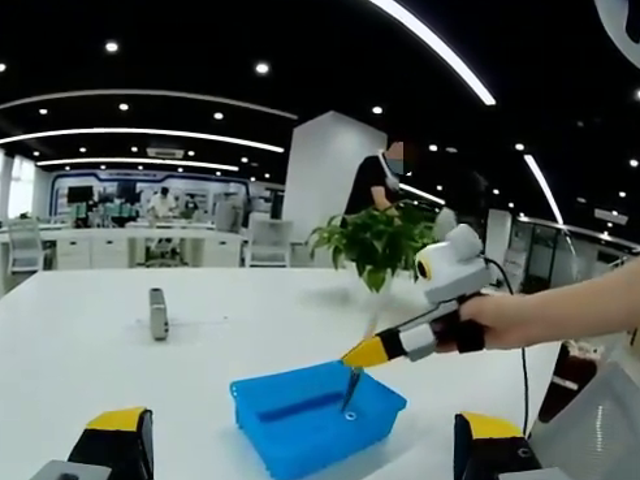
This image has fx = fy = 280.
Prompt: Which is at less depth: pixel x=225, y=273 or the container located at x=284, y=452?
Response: container located at x=284, y=452

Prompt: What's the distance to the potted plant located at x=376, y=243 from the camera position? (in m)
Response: 0.712

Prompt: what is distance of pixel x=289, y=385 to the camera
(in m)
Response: 0.293

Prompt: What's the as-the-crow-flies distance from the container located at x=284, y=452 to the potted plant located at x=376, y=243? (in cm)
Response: 59.1

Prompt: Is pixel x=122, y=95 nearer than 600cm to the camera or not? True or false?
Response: true

